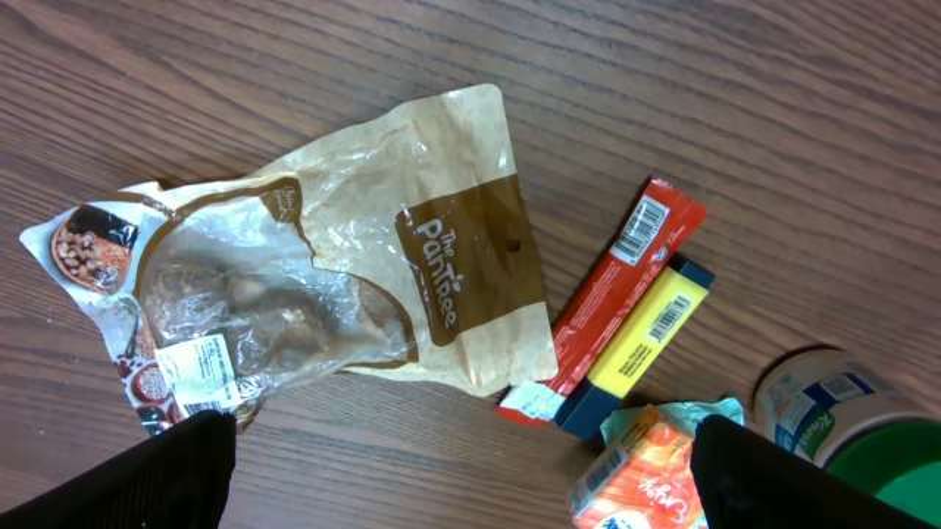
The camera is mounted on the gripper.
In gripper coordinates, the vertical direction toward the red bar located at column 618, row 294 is down.
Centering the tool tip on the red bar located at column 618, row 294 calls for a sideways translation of 76 mm to the right.
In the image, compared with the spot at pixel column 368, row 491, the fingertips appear higher.
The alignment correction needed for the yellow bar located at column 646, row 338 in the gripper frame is 92 mm to the right and 68 mm down.
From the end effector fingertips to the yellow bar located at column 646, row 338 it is 179 mm.
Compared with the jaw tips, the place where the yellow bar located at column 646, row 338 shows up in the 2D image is higher.
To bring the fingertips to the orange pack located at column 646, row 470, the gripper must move 92 mm to the right, 129 mm down and 107 mm forward.
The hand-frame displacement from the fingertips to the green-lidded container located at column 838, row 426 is 172 mm to the right, 89 mm down and 97 mm forward.
